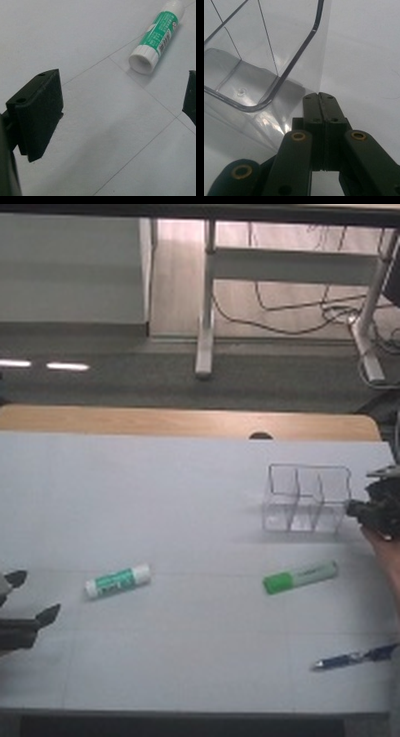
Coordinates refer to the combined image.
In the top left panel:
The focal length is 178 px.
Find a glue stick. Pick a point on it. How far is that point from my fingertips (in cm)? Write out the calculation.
Where the fingertips would meet: at (119, 90), depth ≈ 10.8 cm
Glue stick: at (155, 37), depth ≈ 16.7 cm
Forward = object depth − fingertip depth = 16.7 − 10.8 = 5.9 cm
Right of the fingertips ≈ 3.6 cm
Down from the fingertips ≈ -5.3 cm
Distance = √(forward² + right² + down²) = √(5.9² + 3.6² + (-5.3)²) = 8.7 cm
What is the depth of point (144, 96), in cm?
16.4
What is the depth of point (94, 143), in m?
0.14
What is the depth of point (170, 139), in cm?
14.3
